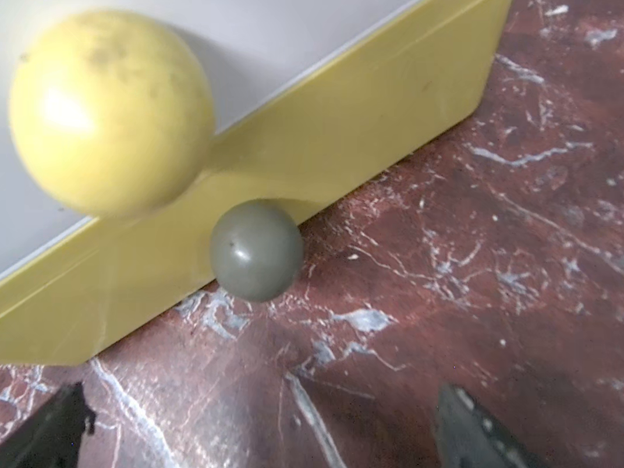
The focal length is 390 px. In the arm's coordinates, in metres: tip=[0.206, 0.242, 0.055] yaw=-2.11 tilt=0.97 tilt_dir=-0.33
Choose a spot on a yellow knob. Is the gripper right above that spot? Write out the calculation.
Yellow knob: at (110, 112)
Spot straight below the gripper: (297, 403)
Error right in the picture ≈ 0.002 m
Error up in the picture ≈ 0.029 m
Picture right, in the arm's axes = (cos(yaw), sin(yaw)) = (cos(-2.11), sin(-2.11)) = (-0.513, -0.858)
Picture up, in the arm's axes = (-sin(yaw), cos(yaw)) = (0.858, -0.513)
Move = error right * picture right + error up * picture up = 0.002 * (-0.513, -0.858) + 0.029 * (0.858, -0.513) = (0.024, -0.017) m
Goal = tip + move = (0.206, 0.242) + (0.024, -0.017) = (0.230, 0.225) m
Distance to move = sqrt(0.024^2 + (-0.017)^2) = 0.029 m
Lined up (within 0.02 m)? 0.029 >= 0.02, so no
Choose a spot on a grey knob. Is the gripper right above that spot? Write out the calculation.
Grey knob: at (256, 251)
Spot straight below the gripper: (297, 403)
Error right in the picture ≈ -0.001 m
Error up in the picture ≈ 0.034 m
Picture right, in the arm's axes = (cos(yaw), sin(yaw)) = (cos(-2.11), sin(-2.11)) = (-0.513, -0.858)
Picture up, in the arm's axes = (-sin(yaw), cos(yaw)) = (0.858, -0.513)
Move = error right * picture right + error up * picture up = -0.001 * (-0.513, -0.858) + 0.034 * (0.858, -0.513) = (0.030, -0.017) m
Goal = tip + move = (0.206, 0.242) + (0.030, -0.017) = (0.236, 0.225) m
Distance to move = sqrt(0.030^2 + (-0.017)^2) = 0.034 m
Lined up (within 0.02 m)? 0.034 >= 0.02, so no
